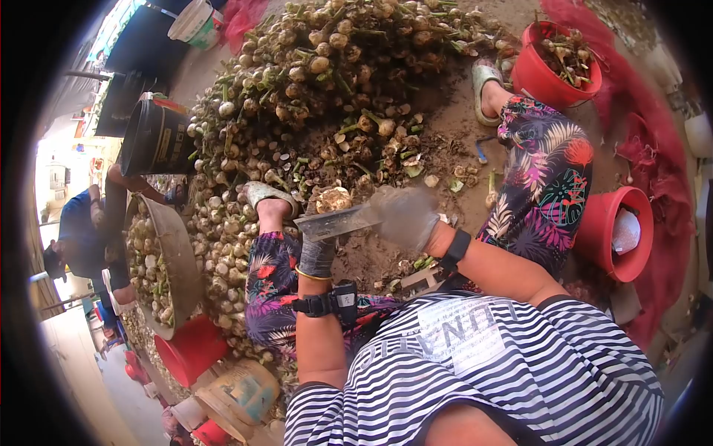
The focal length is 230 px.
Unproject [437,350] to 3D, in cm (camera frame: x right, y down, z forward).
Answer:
(7.1, 14.4, 23.9)

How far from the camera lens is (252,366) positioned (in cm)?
81.8

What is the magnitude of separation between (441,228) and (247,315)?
0.46 m

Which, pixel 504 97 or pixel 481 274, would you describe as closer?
pixel 481 274

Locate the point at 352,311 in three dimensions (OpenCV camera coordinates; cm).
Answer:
(-4.2, 13.5, 36.1)

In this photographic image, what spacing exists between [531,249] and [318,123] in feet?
2.32

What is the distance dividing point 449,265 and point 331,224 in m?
0.18

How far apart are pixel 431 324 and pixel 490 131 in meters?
0.59

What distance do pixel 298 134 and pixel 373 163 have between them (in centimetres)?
30.3

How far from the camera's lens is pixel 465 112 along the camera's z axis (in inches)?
23.67

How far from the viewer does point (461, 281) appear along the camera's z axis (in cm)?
39.6

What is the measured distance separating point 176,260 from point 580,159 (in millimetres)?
1013

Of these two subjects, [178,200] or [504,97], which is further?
[178,200]

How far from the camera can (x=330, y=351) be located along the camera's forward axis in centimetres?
32.6

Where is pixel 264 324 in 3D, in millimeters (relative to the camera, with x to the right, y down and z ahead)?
(-247, 207, 426)

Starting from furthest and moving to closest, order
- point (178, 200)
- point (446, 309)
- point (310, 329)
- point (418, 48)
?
point (178, 200) > point (418, 48) > point (310, 329) > point (446, 309)

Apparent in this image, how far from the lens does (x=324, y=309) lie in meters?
0.34

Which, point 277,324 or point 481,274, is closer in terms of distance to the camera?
point 481,274

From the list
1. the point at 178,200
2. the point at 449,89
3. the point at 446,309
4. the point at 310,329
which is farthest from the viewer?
the point at 178,200

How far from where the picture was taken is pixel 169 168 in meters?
0.73

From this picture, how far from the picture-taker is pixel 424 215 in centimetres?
66.2

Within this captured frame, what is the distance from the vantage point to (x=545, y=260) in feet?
0.91

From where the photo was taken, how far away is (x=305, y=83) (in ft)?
1.69
